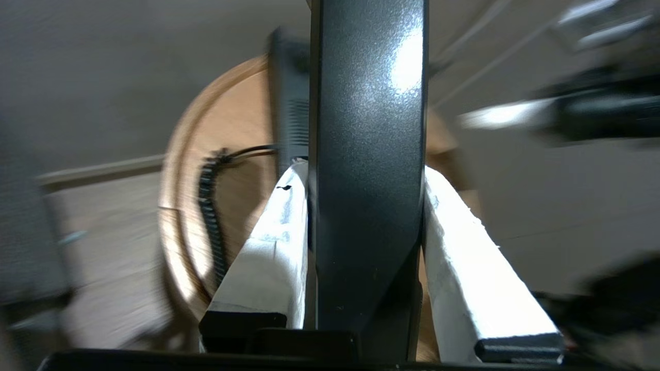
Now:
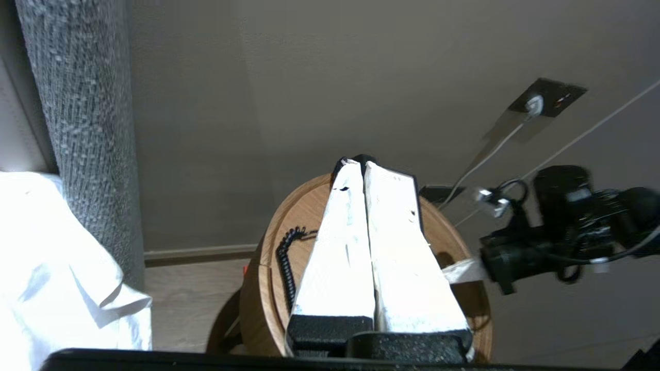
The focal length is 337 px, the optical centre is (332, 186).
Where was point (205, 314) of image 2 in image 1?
[148, 235]
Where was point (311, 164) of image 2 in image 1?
[239, 43]
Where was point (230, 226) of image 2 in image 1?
[151, 135]
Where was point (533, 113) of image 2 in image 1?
out of view
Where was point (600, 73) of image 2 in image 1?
out of view
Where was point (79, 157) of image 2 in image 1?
out of view
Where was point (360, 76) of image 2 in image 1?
out of view
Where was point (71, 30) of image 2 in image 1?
out of view
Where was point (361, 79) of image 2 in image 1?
out of view
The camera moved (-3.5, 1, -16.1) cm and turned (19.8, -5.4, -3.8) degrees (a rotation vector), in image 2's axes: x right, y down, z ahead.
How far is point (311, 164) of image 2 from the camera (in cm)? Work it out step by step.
In image 1: (239, 43)
Lens distortion: small
With the camera's turn undone = (239, 43) rotated by (-19.8, 5.4, 3.8) degrees = (284, 164)
Parallax in x = 284 − 311 = -27 px
Pixels from centre = 284 − 332 = -48 px
Depth = (focal length × move right − pixels from centre × move ahead) ÷ parallax = (337 × (-3.5) − (-48) × (-16.1)) ÷ (-27) = (-1179.5 − 772.8) ÷ (-27) = -1952.3 ÷ (-27) = 72.3 cm
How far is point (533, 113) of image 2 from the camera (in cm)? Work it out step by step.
In image 1: out of view, so can't triangulate
Depth ≈ 73.8 cm
